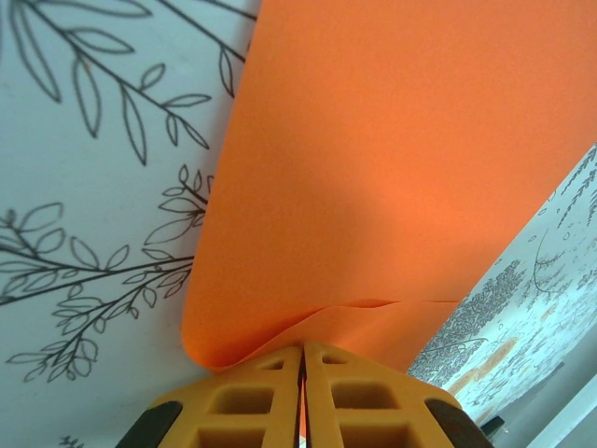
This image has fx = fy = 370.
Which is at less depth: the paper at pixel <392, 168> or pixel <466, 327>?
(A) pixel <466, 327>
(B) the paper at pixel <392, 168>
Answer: (B) the paper at pixel <392, 168>
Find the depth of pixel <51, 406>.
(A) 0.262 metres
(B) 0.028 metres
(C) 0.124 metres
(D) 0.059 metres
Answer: (D) 0.059 metres
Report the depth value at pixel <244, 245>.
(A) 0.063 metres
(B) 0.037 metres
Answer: (A) 0.063 metres
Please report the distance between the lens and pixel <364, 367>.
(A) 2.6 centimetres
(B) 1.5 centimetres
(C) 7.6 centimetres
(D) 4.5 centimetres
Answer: (C) 7.6 centimetres
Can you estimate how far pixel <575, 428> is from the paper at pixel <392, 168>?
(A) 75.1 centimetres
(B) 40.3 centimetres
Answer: (A) 75.1 centimetres
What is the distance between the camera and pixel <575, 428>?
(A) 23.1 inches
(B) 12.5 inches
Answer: (A) 23.1 inches
